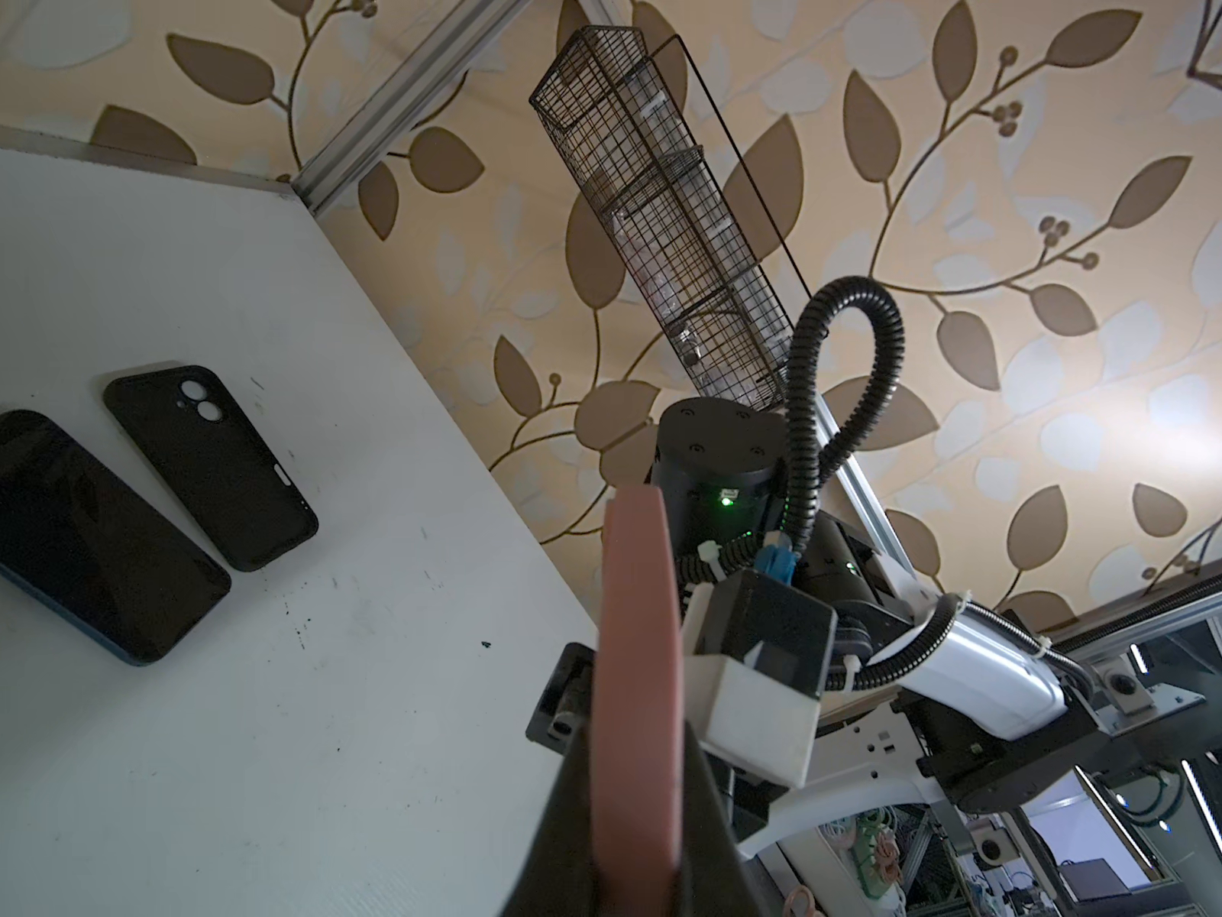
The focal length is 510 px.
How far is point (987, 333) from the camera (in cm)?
61.4
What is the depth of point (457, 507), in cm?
60.2
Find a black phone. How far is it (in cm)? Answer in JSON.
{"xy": [53, 533], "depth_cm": 28.5}
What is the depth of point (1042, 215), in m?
0.572
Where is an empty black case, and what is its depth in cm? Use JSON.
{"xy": [213, 464], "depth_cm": 37.9}
